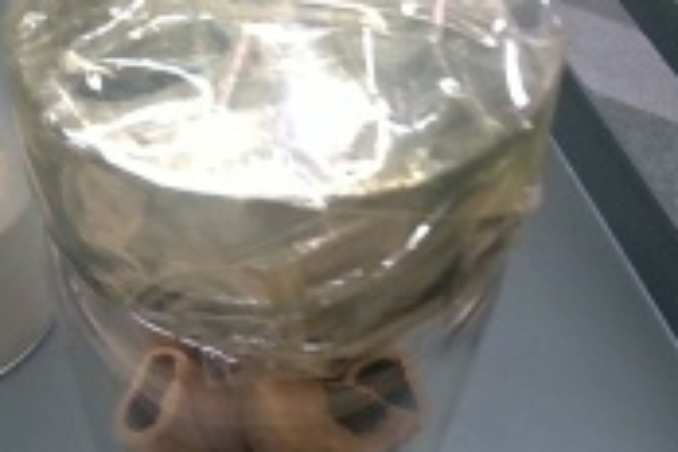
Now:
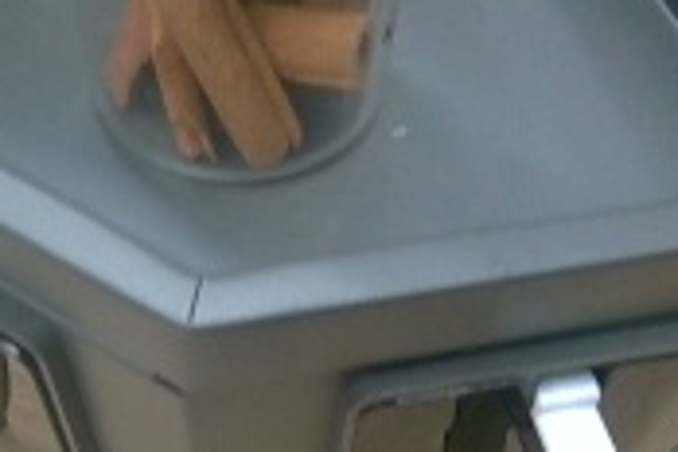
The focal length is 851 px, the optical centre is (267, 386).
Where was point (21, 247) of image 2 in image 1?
out of view
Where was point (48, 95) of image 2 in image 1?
out of view
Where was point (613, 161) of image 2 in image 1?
out of view
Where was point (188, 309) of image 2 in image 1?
out of view
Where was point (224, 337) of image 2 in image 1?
out of view
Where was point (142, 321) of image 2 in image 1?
out of view
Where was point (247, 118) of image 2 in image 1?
out of view
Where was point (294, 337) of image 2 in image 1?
out of view
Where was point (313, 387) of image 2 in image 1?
out of view
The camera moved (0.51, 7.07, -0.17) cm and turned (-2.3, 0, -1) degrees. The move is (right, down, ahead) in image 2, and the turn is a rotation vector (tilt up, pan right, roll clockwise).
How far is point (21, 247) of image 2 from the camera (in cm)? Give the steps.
In image 1: out of view, so can't triangulate
Estimated depth ≈ 12.6 cm
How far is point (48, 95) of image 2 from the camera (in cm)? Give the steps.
In image 1: out of view, so can't triangulate
Estimated depth ≈ 16.3 cm
